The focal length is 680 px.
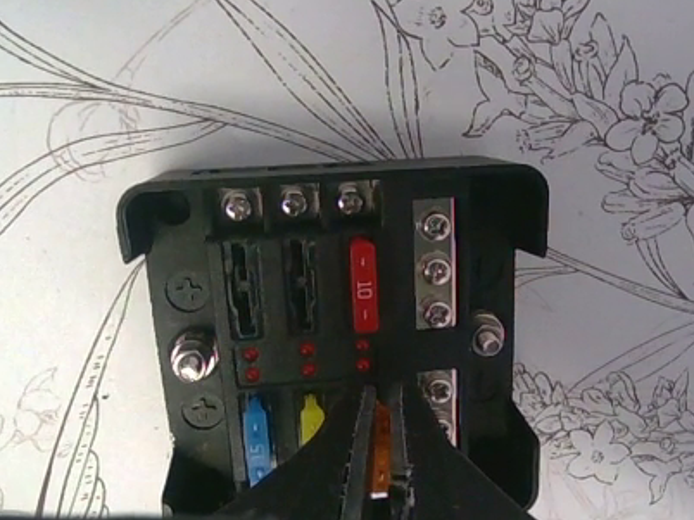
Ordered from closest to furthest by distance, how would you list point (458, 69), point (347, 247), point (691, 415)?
point (347, 247) → point (458, 69) → point (691, 415)

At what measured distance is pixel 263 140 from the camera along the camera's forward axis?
0.552ft

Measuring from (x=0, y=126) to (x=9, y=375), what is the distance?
0.200ft

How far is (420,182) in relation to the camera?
147 millimetres

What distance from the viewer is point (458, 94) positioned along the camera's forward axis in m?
0.17

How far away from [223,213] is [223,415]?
47 millimetres

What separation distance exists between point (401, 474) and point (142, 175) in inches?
4.20

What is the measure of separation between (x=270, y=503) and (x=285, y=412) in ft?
0.24

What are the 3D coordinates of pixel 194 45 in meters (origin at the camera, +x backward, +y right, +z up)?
(-0.162, -0.035, 0.049)

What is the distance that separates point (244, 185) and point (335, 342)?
0.04m

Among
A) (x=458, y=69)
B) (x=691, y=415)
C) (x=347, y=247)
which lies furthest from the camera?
(x=691, y=415)

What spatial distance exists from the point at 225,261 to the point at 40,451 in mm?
81

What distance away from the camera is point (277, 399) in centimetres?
15.3

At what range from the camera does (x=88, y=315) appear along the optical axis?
0.567 feet

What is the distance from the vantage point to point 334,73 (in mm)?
167

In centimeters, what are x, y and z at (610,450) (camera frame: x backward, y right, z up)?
(-19.6, 8.0, -5.7)

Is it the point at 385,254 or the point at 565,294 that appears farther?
the point at 565,294

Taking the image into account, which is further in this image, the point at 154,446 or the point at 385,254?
the point at 154,446

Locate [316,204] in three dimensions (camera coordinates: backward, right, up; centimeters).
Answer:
(-14.8, -0.6, 1.2)

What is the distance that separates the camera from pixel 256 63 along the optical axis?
0.539 ft

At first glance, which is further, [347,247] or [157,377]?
[157,377]

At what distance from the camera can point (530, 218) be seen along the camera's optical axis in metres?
0.15

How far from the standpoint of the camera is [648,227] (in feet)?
0.60
